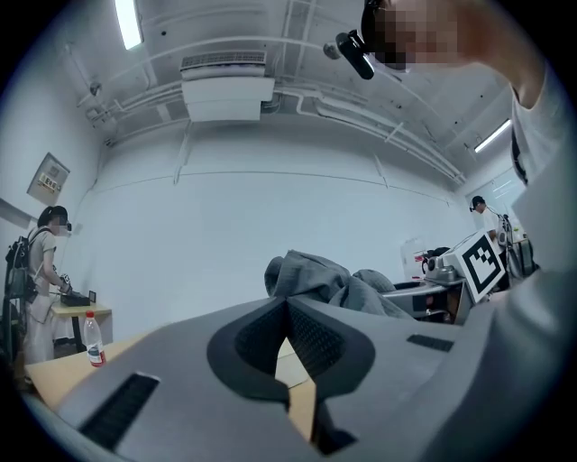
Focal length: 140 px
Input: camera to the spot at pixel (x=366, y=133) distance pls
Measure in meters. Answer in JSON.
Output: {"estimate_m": 2.1}
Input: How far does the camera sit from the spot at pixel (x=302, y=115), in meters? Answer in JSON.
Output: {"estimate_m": 1.8}
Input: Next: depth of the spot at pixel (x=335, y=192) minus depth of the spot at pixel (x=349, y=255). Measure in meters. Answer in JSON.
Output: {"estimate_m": 0.2}
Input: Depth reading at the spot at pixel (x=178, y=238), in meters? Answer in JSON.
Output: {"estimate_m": 1.0}
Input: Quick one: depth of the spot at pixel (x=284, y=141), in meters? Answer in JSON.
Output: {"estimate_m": 1.6}
